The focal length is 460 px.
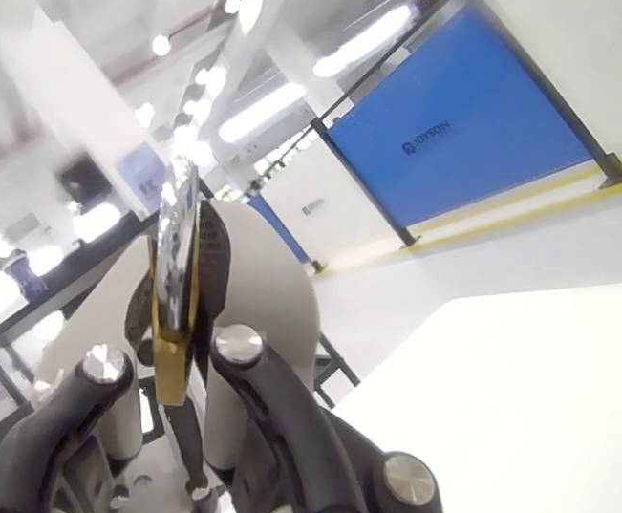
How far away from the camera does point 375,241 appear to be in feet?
13.32

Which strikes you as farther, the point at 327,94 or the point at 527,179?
the point at 327,94

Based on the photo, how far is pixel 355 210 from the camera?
13.010ft

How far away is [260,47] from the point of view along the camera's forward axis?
203.56 inches

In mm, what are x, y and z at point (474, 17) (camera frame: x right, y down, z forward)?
(768, -1141, 2381)

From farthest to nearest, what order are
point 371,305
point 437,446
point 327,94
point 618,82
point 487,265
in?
1. point 327,94
2. point 371,305
3. point 487,265
4. point 618,82
5. point 437,446

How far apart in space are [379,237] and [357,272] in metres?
0.49

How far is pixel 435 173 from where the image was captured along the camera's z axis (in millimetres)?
3265

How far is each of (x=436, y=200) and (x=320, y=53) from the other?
328.0cm

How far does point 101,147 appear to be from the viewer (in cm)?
255.7

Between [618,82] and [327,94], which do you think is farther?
[327,94]

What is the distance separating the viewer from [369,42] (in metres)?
5.66

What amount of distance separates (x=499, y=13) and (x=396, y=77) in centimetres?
72.4

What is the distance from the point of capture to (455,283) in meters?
2.79

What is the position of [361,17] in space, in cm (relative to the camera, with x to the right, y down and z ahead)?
(62.4, -296.1, 589.8)

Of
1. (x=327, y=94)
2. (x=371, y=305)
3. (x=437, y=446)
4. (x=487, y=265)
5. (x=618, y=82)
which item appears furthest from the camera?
(x=327, y=94)

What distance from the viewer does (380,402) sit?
2.107 ft

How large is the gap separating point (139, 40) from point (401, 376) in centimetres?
437.0

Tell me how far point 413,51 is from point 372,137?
2.442 feet

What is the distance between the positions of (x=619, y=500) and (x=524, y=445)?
9.8cm

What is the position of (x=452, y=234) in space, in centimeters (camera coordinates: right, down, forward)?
(92.7, -15.4, 343.3)

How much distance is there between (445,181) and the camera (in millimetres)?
3248
